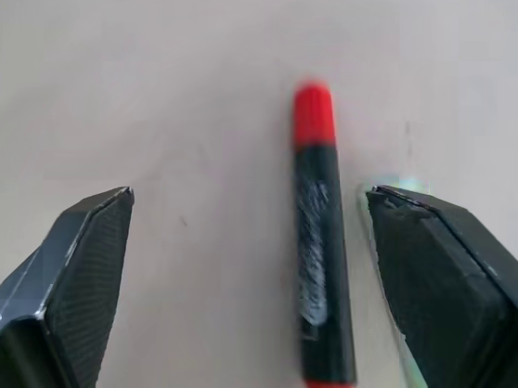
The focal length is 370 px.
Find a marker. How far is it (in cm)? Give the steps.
Pixel: (325, 304)
Endpoints: (298, 238), (343, 234)
Size in pixels = √((343 - 298)² + (238 - 234)²) = 45 px
Actual size ≈ 1.5 cm
Distance from the camera = focal length × actual size / size in pixels = 370 × 1.5 / 45 = 12.3 cm
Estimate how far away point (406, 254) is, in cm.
7.7
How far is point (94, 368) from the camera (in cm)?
7.0
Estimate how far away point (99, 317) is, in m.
0.073
